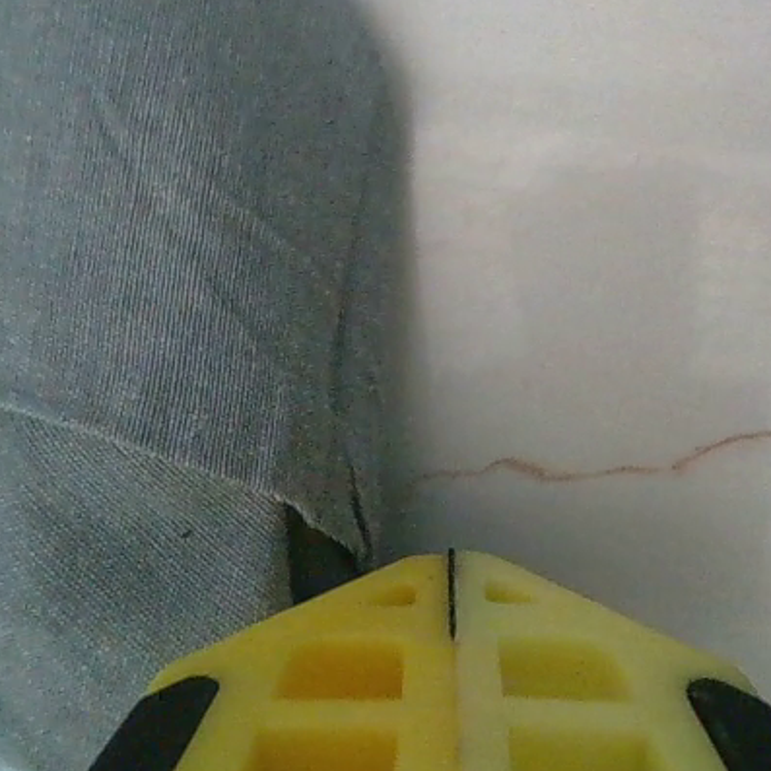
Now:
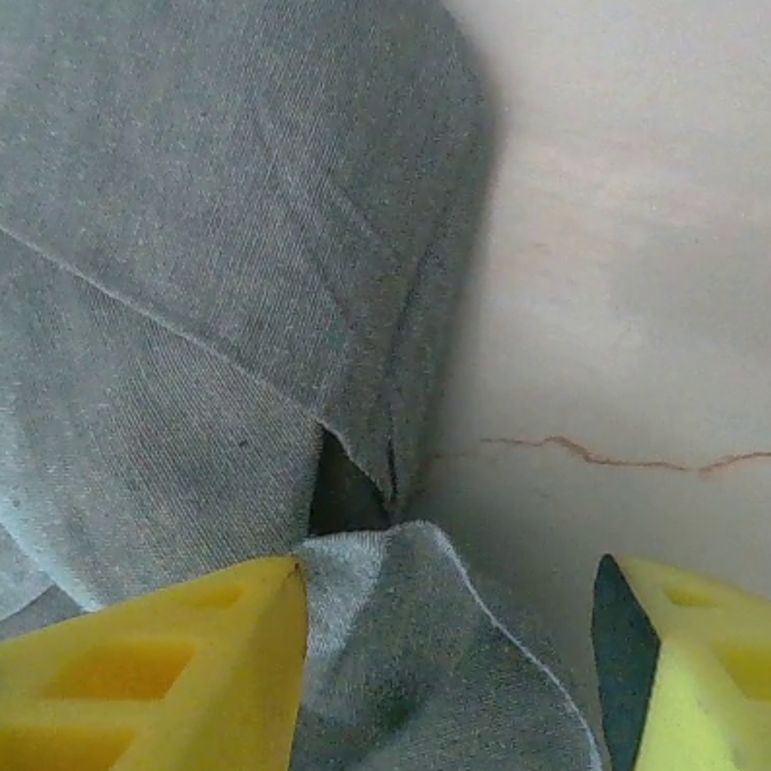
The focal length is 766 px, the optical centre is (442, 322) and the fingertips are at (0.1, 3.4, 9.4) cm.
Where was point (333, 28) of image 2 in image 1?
out of view
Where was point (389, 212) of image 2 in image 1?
[297, 213]
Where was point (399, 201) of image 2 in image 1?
[305, 197]
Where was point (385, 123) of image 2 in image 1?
[269, 103]
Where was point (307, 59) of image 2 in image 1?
[154, 37]
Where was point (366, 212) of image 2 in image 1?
[269, 219]
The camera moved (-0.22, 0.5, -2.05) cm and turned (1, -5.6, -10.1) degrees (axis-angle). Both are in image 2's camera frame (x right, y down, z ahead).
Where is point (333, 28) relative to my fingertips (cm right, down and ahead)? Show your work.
Match in image 1: out of view, so can't triangulate
Depth ≈ 11.7 cm
Right of the camera = (x - centre x) × depth / focal length = (333 - 442) × 11.7 / 766 = -1.7 cm
Down from the camera = (y - centre y) × depth / focal length = (28 - 322) × 11.7 / 766 = -4.5 cm
From the fingertips = (right, down, depth) - fingertips = (-1.7, -4.5, 11.7) - (0.1, 3.4, 9.4) = (-1.8, -7.9, 2.3) cm
Between the fingers? no
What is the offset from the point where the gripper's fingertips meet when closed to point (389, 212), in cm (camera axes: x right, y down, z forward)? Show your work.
Match in image 1: (297, 213)
Lens distortion: small
Without the rotation = (297, 213) rotated by (-1, 5.6, 10.1) degrees = (393, 211)
Parallax in x = 393 - 389 = 4 px, too small to triangulate
Depth ≈ 12.4 cm
Right of the camera = (x - centre x) × depth / focal length = (389 - 442) × 12.4 / 766 = -0.9 cm
Down from the camera = (y - centre y) × depth / focal length = (212 - 322) × 12.4 / 766 = -1.8 cm
From the fingertips = (right, down, depth) - fingertips = (-0.9, -1.8, 12.4) - (0.1, 3.4, 9.4) = (-1.0, -5.2, 3.0) cm
Between the fingers? no
